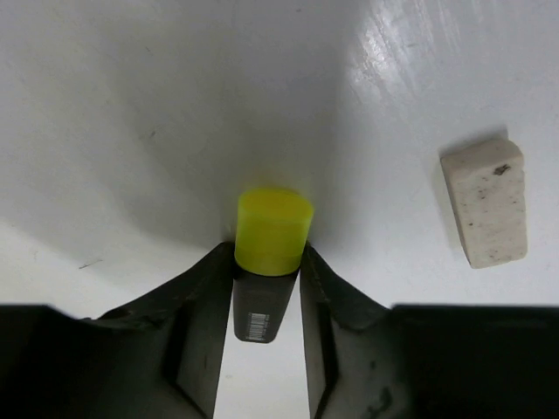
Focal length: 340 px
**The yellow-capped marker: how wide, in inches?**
1 inch.

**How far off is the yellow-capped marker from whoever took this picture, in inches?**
5 inches.

